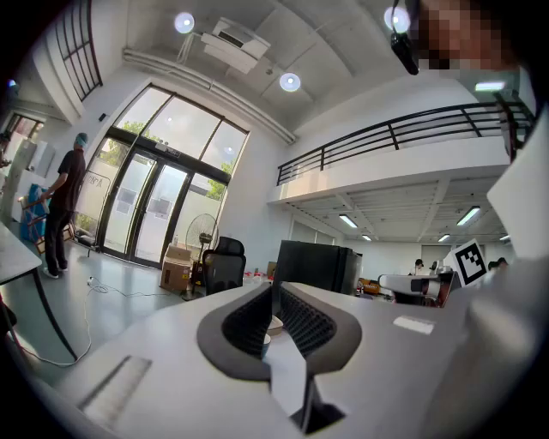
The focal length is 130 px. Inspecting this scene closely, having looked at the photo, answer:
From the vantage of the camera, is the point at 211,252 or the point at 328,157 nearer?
the point at 211,252

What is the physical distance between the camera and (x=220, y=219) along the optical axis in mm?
2916

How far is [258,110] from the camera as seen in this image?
306.0 cm

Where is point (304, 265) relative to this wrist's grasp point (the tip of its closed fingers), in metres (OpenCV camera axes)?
(0.142, 0.172, 0.491)

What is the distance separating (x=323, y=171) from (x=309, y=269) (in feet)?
7.442

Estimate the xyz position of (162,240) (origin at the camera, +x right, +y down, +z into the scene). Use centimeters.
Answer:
(-246.2, 47.3, 232.2)

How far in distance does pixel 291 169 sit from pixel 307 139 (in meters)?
1.056

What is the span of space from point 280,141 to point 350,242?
16.887ft

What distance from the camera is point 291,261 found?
2.176 ft

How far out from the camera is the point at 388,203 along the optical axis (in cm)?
236.4

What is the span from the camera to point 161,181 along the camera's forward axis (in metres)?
2.319

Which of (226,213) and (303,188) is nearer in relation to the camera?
(303,188)

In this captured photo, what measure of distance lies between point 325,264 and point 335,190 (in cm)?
197.1

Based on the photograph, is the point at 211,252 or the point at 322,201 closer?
the point at 211,252

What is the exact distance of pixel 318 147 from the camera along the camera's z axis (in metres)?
2.905

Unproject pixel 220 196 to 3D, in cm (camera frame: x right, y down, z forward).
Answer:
(-136.6, -57.6, 315.9)

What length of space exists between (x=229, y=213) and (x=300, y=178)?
1871 millimetres

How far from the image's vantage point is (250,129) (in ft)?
11.485

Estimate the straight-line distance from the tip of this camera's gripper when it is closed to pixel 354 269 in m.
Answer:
0.655

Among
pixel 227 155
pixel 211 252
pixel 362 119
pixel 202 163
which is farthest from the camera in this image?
pixel 227 155

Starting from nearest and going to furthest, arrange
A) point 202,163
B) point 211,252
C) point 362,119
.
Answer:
point 211,252 → point 362,119 → point 202,163

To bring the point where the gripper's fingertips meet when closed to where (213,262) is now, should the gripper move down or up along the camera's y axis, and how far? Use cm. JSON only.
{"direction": "down", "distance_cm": 33.8}

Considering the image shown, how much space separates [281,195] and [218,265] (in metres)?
2.416

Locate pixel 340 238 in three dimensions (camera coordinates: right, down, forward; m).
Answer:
(3.170, 0.936, 5.712)

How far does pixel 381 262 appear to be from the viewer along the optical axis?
162.47 inches

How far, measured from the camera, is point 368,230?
4.115 meters

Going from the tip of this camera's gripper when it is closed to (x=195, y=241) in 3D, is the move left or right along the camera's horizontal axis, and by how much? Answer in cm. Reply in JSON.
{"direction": "left", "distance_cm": 175.7}
